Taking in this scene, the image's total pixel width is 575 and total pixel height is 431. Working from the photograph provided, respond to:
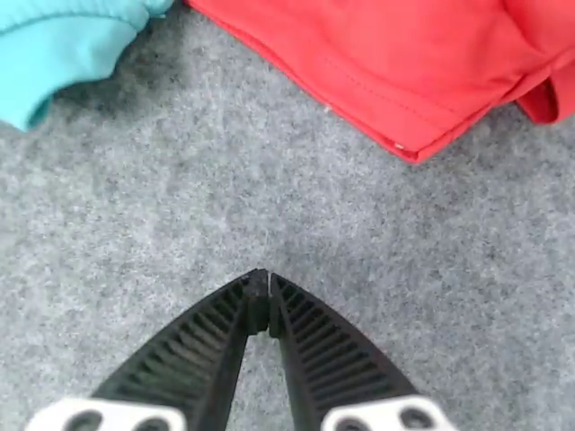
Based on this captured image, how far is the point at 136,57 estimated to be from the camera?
145 mm

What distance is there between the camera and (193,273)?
0.453 ft

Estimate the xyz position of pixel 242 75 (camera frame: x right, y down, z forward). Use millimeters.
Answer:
(-19, -50, 145)

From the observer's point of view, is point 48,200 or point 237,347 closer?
point 237,347

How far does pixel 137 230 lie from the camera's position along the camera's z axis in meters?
0.139

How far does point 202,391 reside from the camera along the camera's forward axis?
0.080m

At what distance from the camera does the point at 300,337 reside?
0.100m

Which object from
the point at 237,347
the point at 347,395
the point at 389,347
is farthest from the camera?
the point at 389,347

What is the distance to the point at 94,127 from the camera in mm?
142

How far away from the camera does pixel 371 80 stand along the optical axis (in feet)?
0.444

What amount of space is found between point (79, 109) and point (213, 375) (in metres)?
0.110

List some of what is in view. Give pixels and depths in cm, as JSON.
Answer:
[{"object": "red hem", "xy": [379, 113], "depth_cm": 13.5}]

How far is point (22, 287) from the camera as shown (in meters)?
0.137

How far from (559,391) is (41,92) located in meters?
0.190

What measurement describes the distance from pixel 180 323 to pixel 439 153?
0.334ft

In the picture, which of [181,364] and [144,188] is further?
[144,188]

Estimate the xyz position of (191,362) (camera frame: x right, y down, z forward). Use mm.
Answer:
(-23, 32, 88)

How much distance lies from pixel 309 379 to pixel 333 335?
1.7 cm
